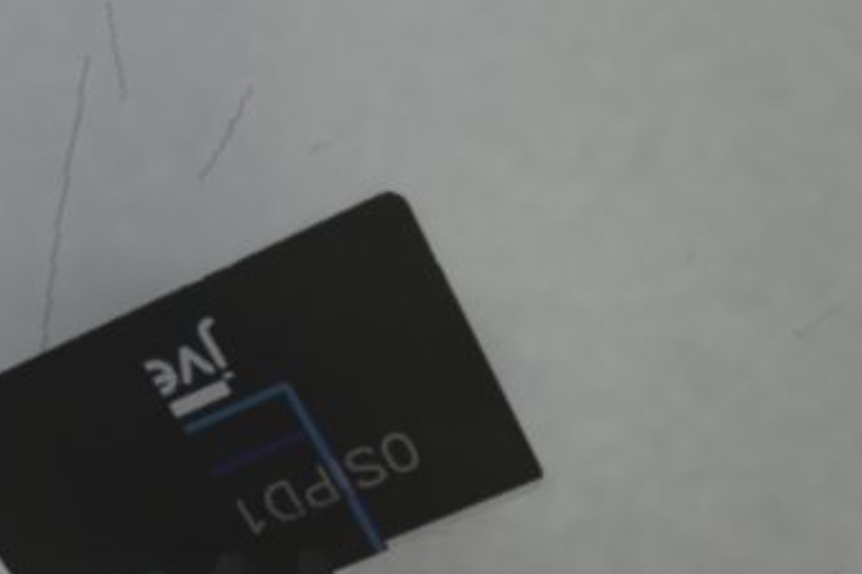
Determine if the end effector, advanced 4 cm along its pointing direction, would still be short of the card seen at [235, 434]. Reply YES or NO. NO
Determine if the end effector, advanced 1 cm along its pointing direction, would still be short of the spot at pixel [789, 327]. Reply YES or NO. YES
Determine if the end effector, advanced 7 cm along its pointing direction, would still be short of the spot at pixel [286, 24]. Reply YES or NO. NO
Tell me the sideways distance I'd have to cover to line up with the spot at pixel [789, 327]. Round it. right: 8 cm
